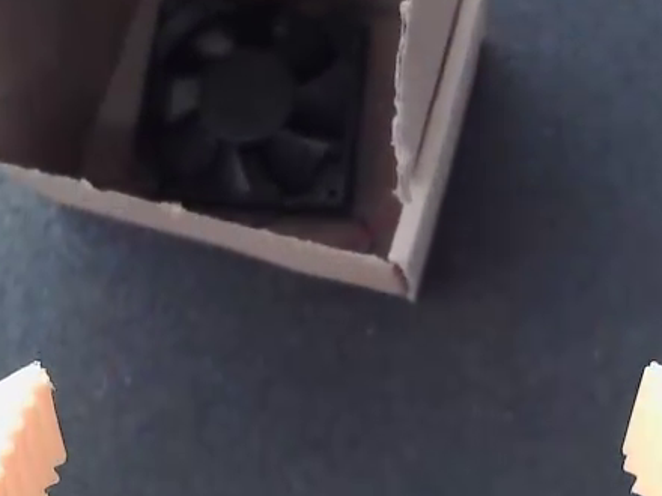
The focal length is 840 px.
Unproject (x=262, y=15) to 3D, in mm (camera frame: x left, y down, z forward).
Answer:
(30, -104, 356)

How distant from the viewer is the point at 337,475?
1.101 ft

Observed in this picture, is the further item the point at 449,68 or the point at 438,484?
the point at 438,484

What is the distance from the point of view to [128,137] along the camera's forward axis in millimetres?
371

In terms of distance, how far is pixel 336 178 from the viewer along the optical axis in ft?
1.127

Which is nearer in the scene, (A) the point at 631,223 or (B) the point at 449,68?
(B) the point at 449,68

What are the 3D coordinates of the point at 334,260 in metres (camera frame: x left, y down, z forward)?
(-0.001, 0.005, 0.295)

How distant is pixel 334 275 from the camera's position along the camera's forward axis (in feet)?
1.114

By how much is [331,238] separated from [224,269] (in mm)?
48

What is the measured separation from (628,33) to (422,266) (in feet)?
0.495

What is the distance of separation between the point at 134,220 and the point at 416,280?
12.3 cm

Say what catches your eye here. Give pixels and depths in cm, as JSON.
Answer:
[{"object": "box", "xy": [432, 155], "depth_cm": 27.2}, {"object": "black cooling fan", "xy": [252, 102], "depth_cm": 33.9}]

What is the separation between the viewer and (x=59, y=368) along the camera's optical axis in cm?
36.0

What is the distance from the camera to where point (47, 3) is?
0.304 meters

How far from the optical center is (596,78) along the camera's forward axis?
0.354 metres

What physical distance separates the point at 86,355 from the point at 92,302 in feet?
0.079

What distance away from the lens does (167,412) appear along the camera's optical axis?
35.0 centimetres

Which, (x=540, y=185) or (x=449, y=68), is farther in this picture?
(x=540, y=185)
